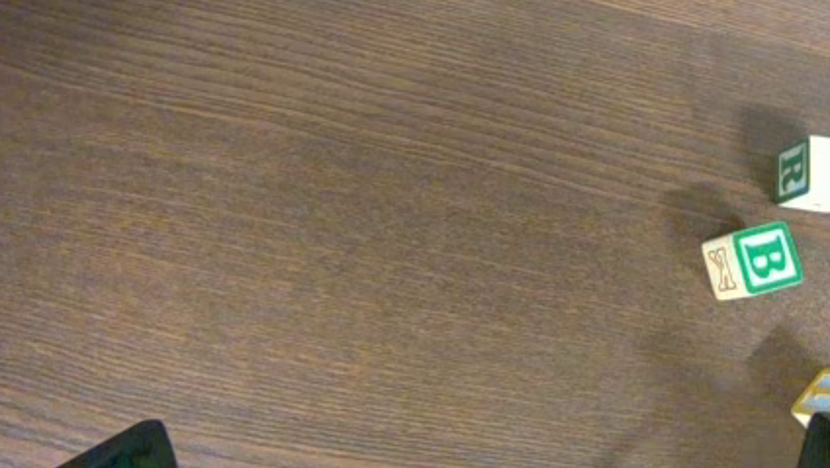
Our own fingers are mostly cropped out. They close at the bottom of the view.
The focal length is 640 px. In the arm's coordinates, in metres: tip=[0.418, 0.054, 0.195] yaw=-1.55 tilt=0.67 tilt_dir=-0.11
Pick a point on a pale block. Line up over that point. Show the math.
Pale block: pixel (825, 165)
Going straight down, the gripper lands at: (439, 393)
Error right in the image ≈ 0.181 m
Error up in the image ≈ 0.109 m
Image right, in the arm's axes = (cos(yaw), sin(yaw)) = (cos(-1.55), sin(-1.55)) = (0.021, -1.000)
Image up, in the arm's axes = (-sin(yaw), cos(yaw)) = (1.000, 0.021)
Move = error right * image right + error up * image up = 0.181 * (0.021, -1.000) + 0.109 * (1.000, 0.021) = (0.113, -0.179) m
New position = tip + move = (0.418, 0.054) + (0.113, -0.179) = (0.531, -0.125) m
Length of the move = sqrt(0.113^2 + (-0.179)^2) = 0.212 m
Lined up already (within 0.02 m)? 0.212 >= 0.02, so no
